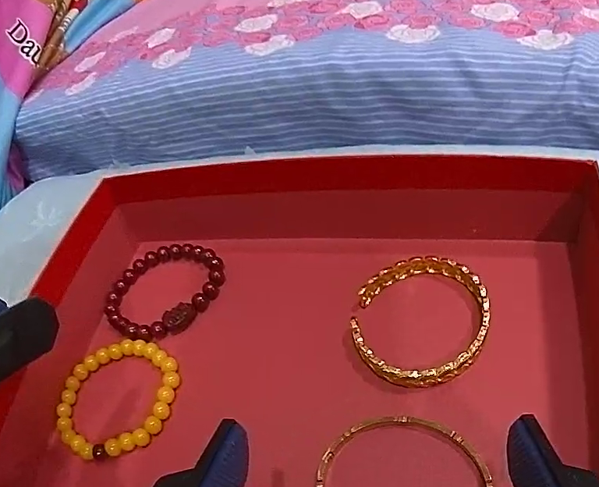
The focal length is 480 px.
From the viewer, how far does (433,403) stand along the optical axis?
164mm

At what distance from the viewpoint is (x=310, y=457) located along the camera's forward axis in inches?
6.39

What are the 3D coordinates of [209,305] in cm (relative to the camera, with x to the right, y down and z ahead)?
(-4.3, 2.8, 22.5)

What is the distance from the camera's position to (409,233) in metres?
0.217

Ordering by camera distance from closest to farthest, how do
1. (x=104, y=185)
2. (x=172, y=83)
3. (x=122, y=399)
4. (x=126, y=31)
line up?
1. (x=122, y=399)
2. (x=104, y=185)
3. (x=172, y=83)
4. (x=126, y=31)

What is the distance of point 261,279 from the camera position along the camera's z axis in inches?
8.95

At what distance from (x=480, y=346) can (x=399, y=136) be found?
178mm

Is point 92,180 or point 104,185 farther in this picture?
point 92,180

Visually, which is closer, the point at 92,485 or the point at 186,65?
the point at 92,485

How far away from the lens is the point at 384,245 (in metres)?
0.221

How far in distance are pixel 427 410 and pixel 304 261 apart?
93 millimetres

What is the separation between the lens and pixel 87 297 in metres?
0.230

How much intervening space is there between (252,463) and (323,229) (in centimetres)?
11.2

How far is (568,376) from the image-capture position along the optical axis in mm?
154

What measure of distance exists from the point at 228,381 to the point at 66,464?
0.088 metres

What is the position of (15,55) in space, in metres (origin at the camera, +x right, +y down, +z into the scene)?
(-0.306, -0.205, 0.421)

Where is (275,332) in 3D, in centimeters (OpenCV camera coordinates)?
(-1.1, 3.8, 20.5)

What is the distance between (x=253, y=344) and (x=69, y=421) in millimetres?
96

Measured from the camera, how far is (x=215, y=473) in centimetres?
9.1

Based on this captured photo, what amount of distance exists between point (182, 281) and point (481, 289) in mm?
144

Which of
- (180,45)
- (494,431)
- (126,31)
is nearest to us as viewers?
(494,431)

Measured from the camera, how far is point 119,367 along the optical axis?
21.4 cm

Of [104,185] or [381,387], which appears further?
[104,185]
